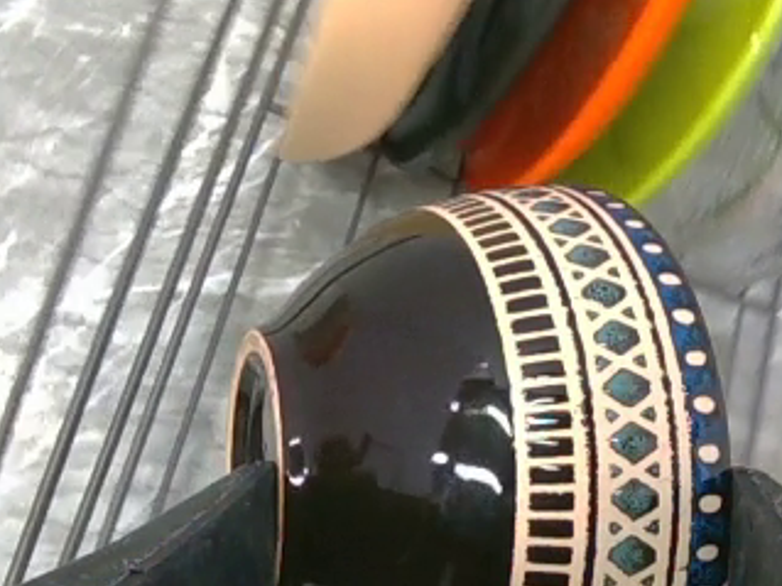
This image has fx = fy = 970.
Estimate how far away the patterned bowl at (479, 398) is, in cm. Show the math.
True span ≈ 6.6 cm
Edge pixels: (280, 481), (726, 481)
Apparent span = 726 - 280 = 446 px
Depth = focal length · true span / apparent span = 970 · 6.6 / 446 = 14.4 cm
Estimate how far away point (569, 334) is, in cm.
14.0
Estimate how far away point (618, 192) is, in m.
0.286
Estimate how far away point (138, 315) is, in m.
0.314
